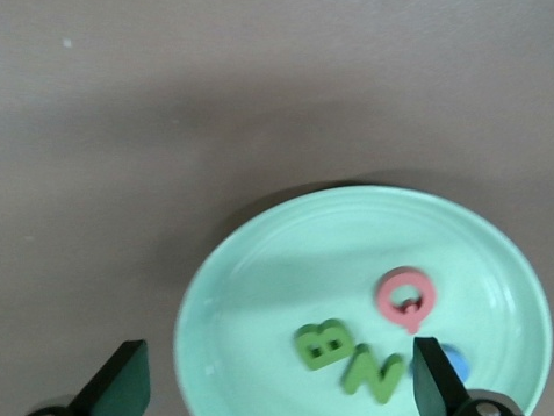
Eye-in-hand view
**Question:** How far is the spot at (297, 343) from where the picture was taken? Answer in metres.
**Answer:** 0.259

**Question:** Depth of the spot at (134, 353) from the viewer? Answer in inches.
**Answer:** 5.6

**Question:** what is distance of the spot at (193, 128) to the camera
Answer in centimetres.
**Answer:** 23.2

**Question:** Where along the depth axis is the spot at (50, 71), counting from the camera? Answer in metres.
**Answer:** 0.228

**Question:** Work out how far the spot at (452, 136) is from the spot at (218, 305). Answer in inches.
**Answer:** 6.1

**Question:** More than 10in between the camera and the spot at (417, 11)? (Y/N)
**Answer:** N.

